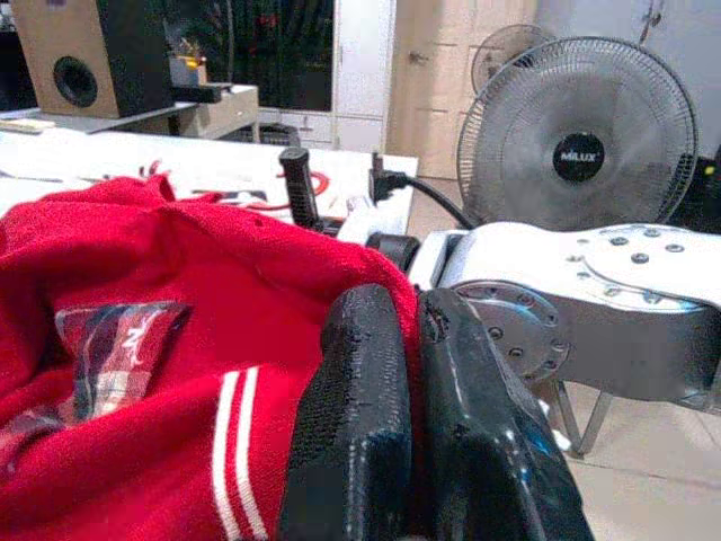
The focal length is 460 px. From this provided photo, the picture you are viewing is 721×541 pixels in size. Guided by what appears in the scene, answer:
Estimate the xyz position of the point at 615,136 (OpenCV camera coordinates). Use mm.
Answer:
(351, -189, 636)

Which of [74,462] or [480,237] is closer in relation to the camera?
[74,462]

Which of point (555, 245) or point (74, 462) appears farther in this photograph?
point (555, 245)

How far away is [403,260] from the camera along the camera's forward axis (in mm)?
220

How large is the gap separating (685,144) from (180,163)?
0.703 meters

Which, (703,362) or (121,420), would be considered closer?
(121,420)

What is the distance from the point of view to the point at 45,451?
0.126 m

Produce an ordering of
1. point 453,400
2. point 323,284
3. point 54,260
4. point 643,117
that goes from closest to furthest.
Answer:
point 453,400, point 323,284, point 54,260, point 643,117

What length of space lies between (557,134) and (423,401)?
2.216 ft

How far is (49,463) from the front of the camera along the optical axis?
4.84 inches

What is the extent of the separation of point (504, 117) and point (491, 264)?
0.562 metres

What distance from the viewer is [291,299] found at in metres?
0.122

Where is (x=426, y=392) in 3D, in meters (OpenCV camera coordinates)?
(0.009, 0.018, 0.067)

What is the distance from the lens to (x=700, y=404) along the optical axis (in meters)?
0.184

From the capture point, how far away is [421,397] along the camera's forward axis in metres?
0.073

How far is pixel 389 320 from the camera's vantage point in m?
0.077

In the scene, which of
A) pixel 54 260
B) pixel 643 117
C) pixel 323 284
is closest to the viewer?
pixel 323 284

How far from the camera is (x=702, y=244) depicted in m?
0.184

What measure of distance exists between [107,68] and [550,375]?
1110mm

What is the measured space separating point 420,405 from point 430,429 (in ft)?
0.036

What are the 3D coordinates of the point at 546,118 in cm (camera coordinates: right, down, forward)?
(26.2, -22.0, 65.5)

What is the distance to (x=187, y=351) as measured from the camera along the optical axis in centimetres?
14.9

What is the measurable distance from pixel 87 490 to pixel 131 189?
132 millimetres
